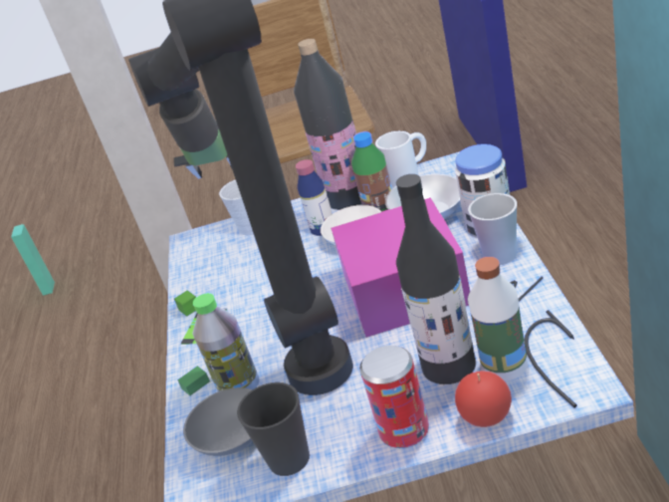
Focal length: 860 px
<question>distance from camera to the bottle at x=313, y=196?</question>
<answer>1.48 meters</answer>
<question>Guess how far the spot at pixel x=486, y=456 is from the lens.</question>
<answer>1.07 meters</answer>
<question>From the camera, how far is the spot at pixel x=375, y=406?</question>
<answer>1.05 meters</answer>
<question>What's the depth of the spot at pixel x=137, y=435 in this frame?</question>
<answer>2.63 meters</answer>
